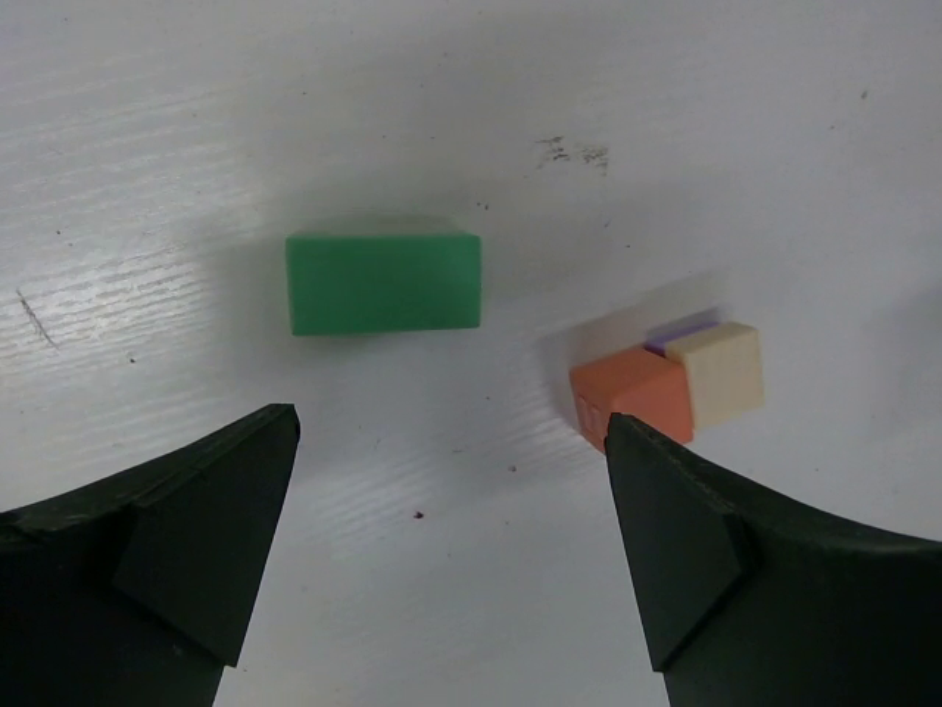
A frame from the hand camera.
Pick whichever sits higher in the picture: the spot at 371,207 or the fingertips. The spot at 371,207 is higher in the picture.
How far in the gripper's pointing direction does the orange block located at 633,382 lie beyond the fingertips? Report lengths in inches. 1.4in forward.
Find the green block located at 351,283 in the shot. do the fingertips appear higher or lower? In the shot, the fingertips appear lower than the green block located at 351,283.
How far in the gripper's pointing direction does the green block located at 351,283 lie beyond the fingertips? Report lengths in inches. 1.8in forward.
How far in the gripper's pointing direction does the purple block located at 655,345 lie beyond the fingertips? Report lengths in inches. 2.3in forward.
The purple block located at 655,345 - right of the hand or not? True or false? True
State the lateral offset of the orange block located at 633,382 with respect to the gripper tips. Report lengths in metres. Best guess: 0.060m to the right.
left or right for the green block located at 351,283 The green block located at 351,283? left.
